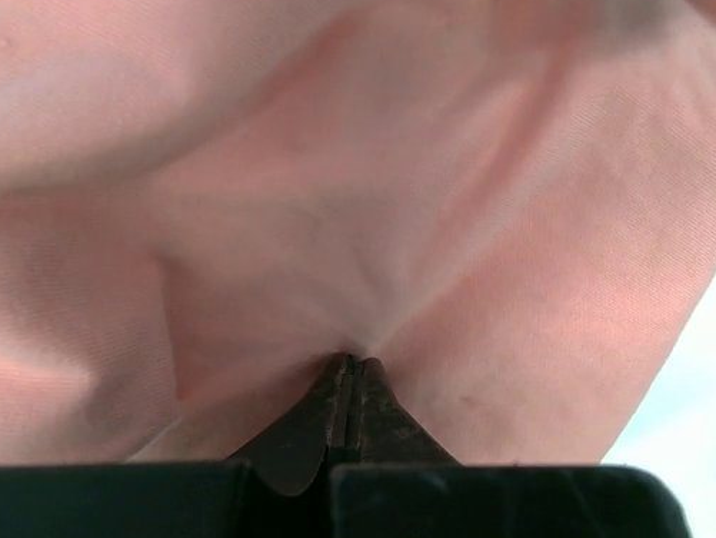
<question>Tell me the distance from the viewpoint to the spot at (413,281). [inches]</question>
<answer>5.7 in.</answer>
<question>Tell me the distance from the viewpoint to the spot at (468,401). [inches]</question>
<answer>6.1 in.</answer>
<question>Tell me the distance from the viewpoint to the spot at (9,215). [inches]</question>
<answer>4.3 in.</answer>
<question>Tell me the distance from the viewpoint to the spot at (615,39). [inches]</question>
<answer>5.7 in.</answer>
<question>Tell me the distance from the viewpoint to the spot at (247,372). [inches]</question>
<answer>5.5 in.</answer>
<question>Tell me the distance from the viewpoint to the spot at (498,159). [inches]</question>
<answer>5.7 in.</answer>
